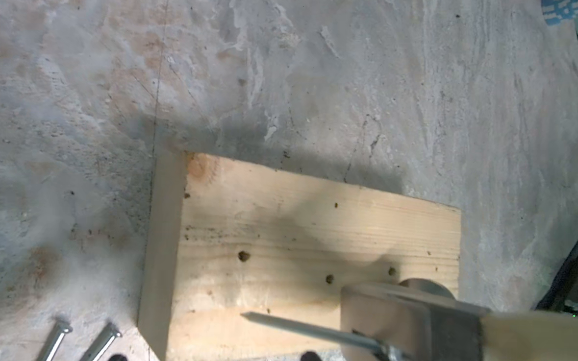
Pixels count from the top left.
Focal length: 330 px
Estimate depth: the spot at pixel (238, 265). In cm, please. 14 centimeters
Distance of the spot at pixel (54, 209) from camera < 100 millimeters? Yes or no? no
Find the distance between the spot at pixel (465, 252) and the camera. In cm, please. 34 centimeters
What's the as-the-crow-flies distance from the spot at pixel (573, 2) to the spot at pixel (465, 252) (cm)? 31 centimeters
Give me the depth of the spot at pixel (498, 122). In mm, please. 390 millimeters
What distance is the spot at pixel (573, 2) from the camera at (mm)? 451 millimeters
